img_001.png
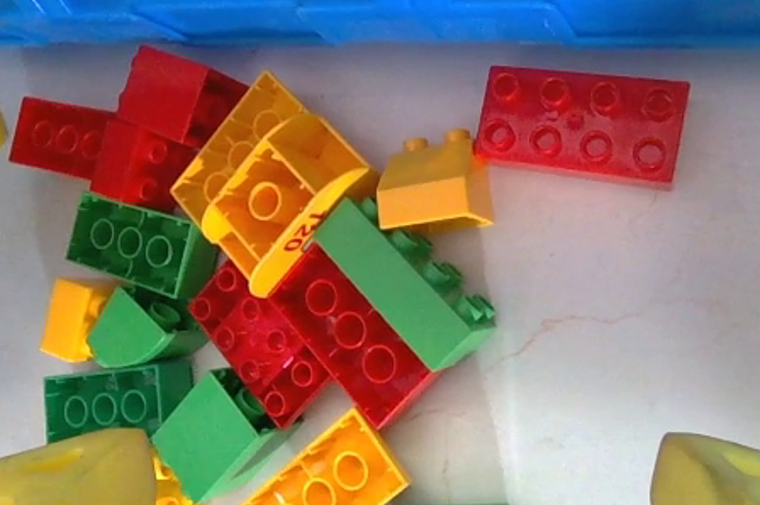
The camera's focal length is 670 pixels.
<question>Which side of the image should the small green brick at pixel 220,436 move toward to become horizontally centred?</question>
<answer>right</answer>
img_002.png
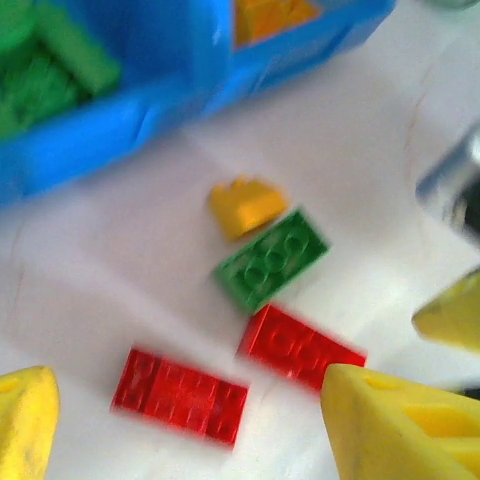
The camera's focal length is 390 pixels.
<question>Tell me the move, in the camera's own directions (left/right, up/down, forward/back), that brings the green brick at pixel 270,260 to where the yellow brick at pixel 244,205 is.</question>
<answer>16 millimetres to the left / 31 millimetres up / 8 millimetres back</answer>
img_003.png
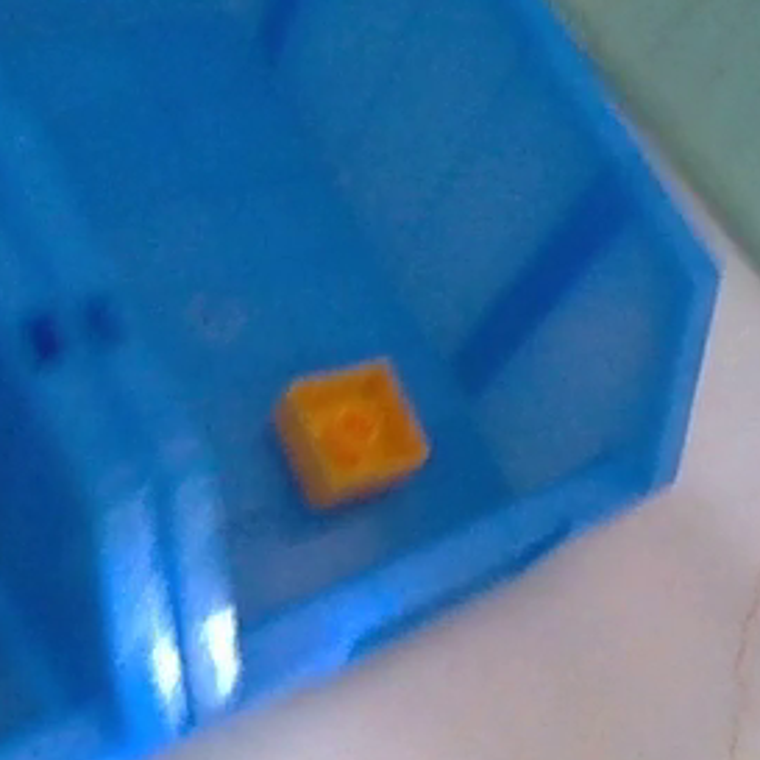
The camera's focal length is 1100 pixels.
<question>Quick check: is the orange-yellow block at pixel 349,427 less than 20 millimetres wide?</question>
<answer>nope</answer>
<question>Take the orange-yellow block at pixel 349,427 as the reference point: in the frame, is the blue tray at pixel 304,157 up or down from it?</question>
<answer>up</answer>
